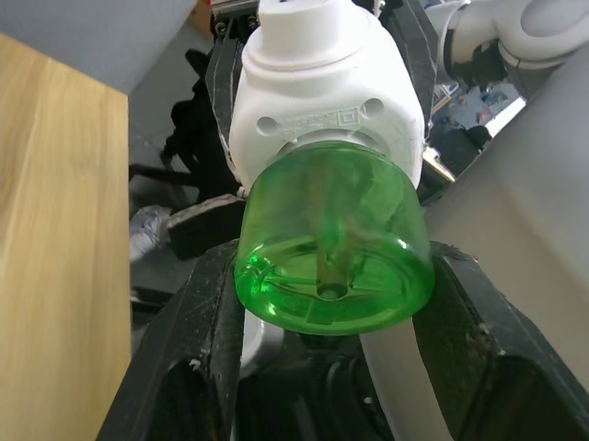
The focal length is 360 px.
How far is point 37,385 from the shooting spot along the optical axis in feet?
0.776

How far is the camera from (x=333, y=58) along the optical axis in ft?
0.265

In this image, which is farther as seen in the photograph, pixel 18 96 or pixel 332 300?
pixel 18 96

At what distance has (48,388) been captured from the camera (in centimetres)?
23.9

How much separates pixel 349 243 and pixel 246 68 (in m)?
0.052

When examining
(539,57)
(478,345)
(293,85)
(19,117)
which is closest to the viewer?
(478,345)

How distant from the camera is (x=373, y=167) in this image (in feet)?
0.265

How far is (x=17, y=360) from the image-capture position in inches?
9.36

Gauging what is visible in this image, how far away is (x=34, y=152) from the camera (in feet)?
1.150

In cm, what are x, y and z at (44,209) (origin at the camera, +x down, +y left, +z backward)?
(-0.8, 22.0, -31.9)

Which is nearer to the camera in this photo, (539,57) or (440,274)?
(440,274)

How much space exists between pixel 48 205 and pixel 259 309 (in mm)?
327

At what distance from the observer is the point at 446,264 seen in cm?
7.2

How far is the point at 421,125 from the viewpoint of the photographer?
89 millimetres

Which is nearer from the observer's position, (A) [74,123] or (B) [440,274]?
(B) [440,274]

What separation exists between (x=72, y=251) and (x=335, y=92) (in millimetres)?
309

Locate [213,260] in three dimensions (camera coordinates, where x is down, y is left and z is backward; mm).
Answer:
(9, 17, -77)

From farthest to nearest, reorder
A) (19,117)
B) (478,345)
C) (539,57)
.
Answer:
1. (19,117)
2. (539,57)
3. (478,345)

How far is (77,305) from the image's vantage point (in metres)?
0.286

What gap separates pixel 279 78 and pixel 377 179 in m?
0.033

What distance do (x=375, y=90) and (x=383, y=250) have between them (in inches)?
1.49

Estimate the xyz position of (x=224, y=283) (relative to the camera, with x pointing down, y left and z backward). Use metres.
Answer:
(0.012, 0.013, -0.071)
